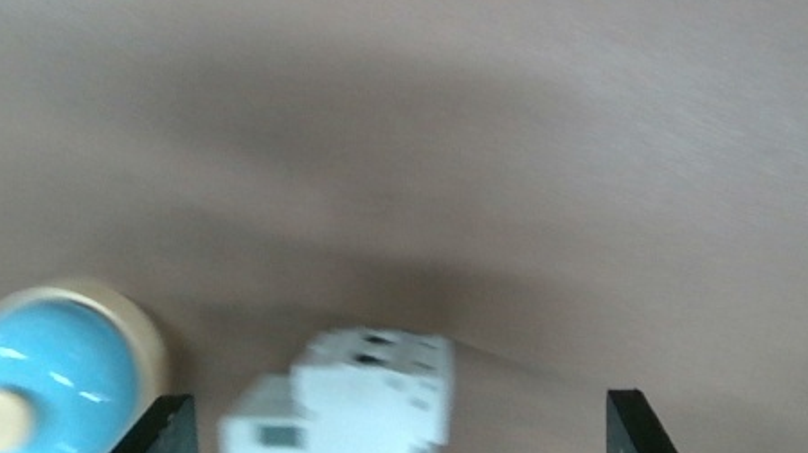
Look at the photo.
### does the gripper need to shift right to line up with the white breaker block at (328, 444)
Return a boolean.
false

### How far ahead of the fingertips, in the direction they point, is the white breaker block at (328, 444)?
Roughly 3.8 centimeters ahead of the tips.

